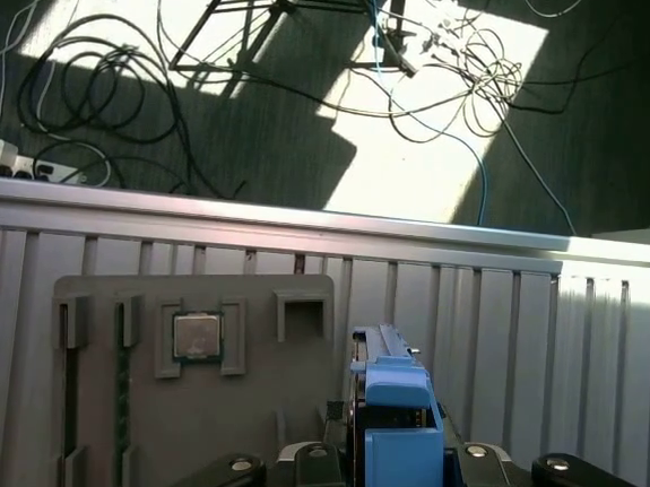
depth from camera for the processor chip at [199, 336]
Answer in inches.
It's 13.1 inches away.
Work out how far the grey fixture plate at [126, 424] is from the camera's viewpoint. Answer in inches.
I'd estimate 12.7 inches.
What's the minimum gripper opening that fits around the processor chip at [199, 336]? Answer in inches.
The processor chip at [199, 336]: about 1.3 inches.
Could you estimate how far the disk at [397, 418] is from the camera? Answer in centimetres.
About 12.5 centimetres from the camera.
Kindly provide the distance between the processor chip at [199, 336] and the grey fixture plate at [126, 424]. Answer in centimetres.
About 8.2 centimetres, straight-line.
